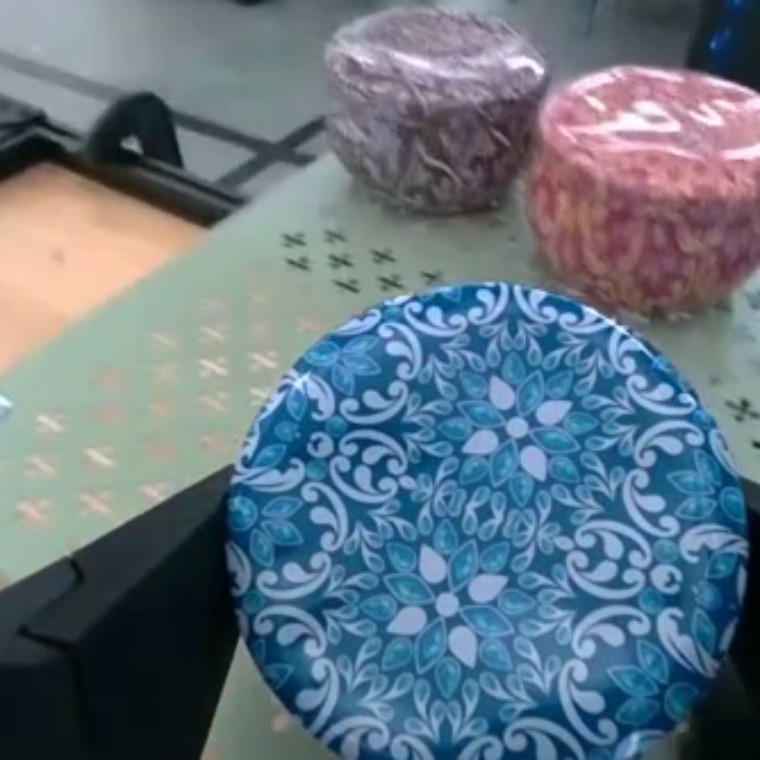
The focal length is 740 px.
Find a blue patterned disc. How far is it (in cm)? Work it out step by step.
Location: (490, 506)
Opposite edges: (230, 534), (745, 534)
Size in the image = 745 − 230 = 515 px
Actual size ≈ 5.9 cm
Depth = focal length × actual size ÷ size in the image = 740 × 5.9 ÷ 515 = 8.5 cm
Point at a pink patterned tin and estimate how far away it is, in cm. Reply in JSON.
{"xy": [672, 151], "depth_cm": 16.8}
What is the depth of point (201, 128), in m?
2.24
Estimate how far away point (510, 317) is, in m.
0.09
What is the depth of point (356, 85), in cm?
19.0
